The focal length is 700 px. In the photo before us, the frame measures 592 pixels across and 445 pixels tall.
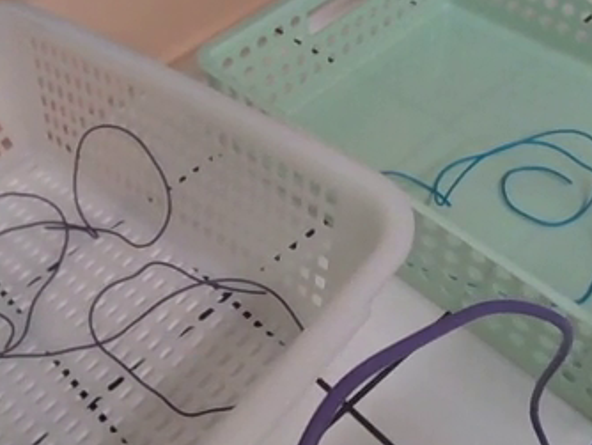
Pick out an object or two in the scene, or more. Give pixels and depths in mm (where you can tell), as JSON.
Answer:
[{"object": "white basket", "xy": [217, 116], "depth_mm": 368}, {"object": "pale green basket", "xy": [303, 32], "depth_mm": 489}, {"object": "blue cable", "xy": [534, 185]}, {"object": "thin purple cable", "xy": [481, 311]}]

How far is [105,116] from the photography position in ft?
1.425

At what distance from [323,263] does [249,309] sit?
6.4 cm

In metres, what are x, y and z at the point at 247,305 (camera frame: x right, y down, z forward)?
(-0.028, 0.049, 0.405)

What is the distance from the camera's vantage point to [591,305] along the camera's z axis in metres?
0.391

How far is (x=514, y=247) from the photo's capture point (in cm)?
42.1

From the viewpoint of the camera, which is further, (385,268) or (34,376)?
(34,376)

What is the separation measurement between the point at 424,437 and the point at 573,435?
0.073 m

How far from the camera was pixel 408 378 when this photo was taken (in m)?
0.374

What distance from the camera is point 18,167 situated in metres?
0.494

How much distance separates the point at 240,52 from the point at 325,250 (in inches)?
6.54

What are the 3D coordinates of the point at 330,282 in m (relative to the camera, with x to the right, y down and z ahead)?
(0.018, 0.032, 0.366)

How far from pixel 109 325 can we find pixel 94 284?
0.033 m

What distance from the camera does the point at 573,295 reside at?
0.396 meters

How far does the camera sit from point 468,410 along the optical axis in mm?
360

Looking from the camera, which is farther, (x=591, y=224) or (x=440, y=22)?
(x=440, y=22)

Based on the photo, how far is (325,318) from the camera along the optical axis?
27.9 cm
